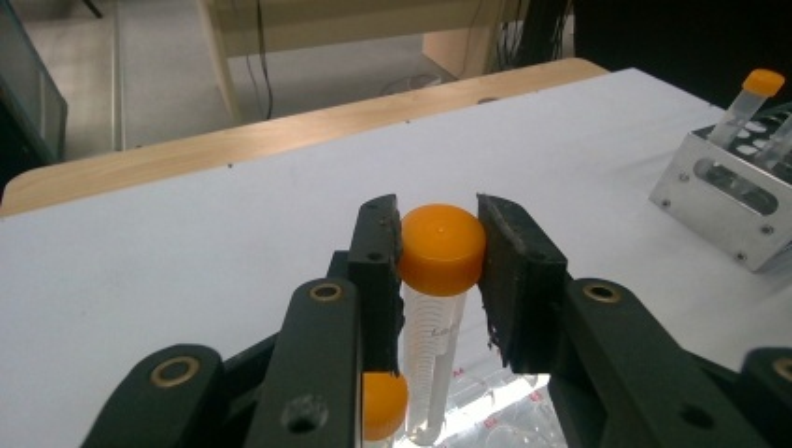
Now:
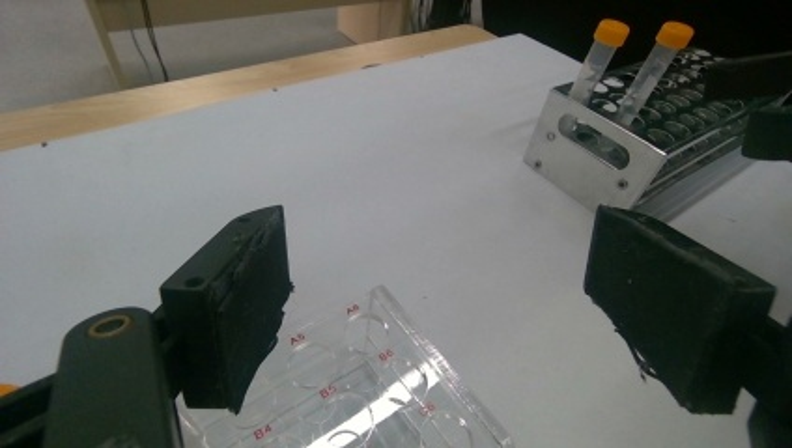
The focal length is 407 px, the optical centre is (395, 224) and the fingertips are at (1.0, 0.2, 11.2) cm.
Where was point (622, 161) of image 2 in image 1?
[766, 207]
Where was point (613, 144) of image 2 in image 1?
[754, 189]
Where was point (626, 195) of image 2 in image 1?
[771, 241]
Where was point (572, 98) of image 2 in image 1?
[711, 142]
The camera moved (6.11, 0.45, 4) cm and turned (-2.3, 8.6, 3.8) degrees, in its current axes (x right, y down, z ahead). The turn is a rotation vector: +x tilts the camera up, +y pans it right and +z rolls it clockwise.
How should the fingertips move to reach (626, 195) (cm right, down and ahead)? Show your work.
In image 1: (771, 241)
Lens distortion: small
With the camera's turn undone = (771, 241) rotated by (2.3, -8.6, -3.8) degrees = (671, 203)
Shift in x = 671 − 626 = 45 px
Pixels from centre = 671 − 395 = 276 px
Depth = (focal length × move right − pixels from centre × move ahead) / shift = (407 × 6.11 − 276 × 4) / 45 = (2486.77 − 1104) / 45 = 1382.77 / 45 = 30.7 cm
Right of the camera ≈ 17.6 cm
Down from the camera ≈ -2.2 cm
Offset = (right, down, depth) − fingertips = (17.6, -2.2, 30.7) − (1.0, 0.2, 11.2) = (16.6, -2.4, 19.5) cm
Would the fingertips close on that exact spot? no
